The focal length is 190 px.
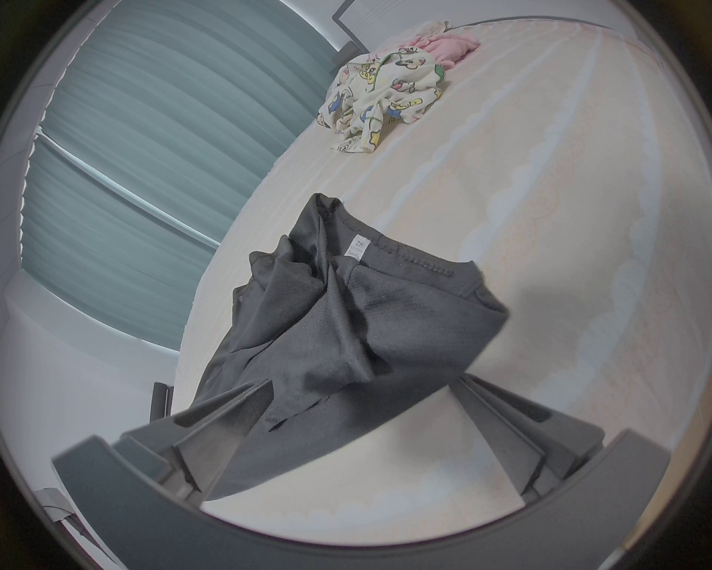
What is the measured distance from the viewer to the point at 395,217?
14.2cm

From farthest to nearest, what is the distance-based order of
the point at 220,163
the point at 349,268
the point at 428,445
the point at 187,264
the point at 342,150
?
the point at 187,264
the point at 220,163
the point at 342,150
the point at 349,268
the point at 428,445

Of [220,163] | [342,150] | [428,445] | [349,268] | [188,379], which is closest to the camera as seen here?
[428,445]

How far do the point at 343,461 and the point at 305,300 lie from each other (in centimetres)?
10.7

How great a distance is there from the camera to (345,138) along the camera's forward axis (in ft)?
0.972

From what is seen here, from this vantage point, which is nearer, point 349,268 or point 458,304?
point 458,304

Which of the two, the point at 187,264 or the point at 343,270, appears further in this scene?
the point at 187,264

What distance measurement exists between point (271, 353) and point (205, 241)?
67.55 inches

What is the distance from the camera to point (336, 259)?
0.492 ft

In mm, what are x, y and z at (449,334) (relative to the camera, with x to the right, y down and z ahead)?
(43, 22, 81)

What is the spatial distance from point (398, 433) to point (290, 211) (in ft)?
1.094

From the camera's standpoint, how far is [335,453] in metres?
0.088

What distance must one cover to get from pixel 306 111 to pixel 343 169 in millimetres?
1460

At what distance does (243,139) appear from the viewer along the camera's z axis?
103.5 cm

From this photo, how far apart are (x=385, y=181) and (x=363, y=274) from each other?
4.20 inches

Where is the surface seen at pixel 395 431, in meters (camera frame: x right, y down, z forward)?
(0.019, 0.070, 0.078)

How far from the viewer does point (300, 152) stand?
0.555 m

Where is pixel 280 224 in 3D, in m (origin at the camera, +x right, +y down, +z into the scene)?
(-0.134, -0.107, 0.319)

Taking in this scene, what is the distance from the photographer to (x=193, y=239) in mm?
1263

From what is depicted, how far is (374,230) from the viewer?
14.8 cm

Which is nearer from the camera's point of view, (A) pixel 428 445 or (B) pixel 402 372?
(A) pixel 428 445

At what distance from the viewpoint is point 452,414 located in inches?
2.67

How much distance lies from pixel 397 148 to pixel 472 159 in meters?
0.098
